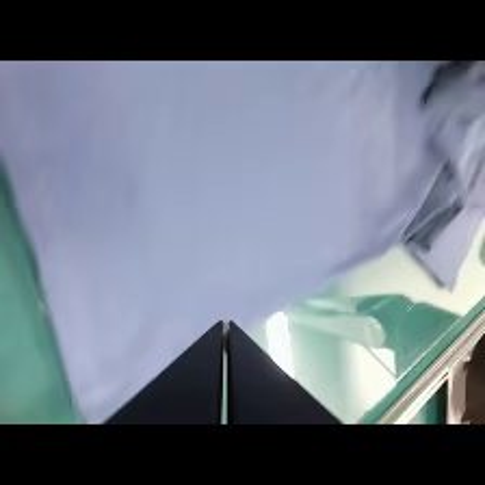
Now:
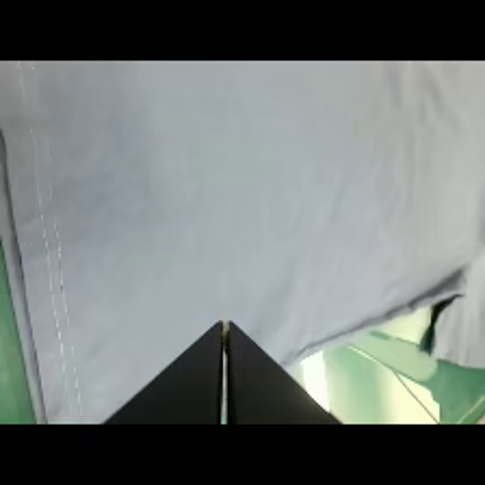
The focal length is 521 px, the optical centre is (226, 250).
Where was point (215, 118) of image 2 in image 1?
out of view
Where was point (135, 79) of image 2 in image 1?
out of view
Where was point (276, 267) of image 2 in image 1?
[214, 175]
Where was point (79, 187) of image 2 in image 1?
out of view
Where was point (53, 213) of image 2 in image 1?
out of view
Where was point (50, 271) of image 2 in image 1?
out of view
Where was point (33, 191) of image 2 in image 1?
out of view
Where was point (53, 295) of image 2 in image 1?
out of view
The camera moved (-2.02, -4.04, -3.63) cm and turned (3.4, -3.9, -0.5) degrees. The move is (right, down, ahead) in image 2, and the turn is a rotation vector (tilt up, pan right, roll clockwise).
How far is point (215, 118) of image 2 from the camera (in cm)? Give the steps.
Match in image 1: out of view, so can't triangulate
Depth: about 31.7 cm
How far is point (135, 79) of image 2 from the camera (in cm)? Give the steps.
Match in image 1: out of view, so can't triangulate
Depth: about 28.2 cm
